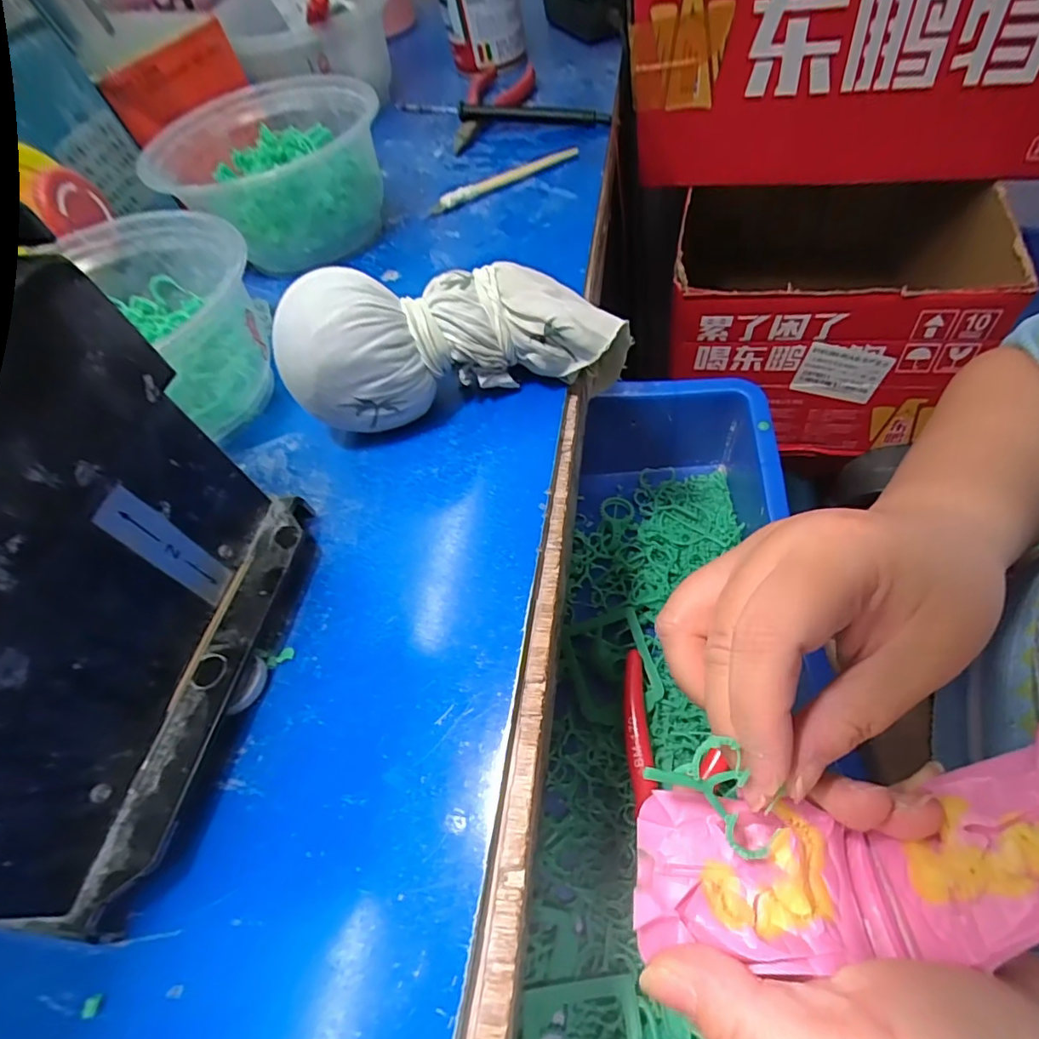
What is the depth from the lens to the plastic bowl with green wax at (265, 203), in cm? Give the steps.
Opposite edges: (137, 173), (382, 173)
Actual size across the view ≈ 15.1 cm
Size in the image = 382 − 137 = 245 px
Focal length ≈ 530 px
Distance = focal length × actual size ÷ size in the image = 530 × 15.1 ÷ 245 = 32.7 cm
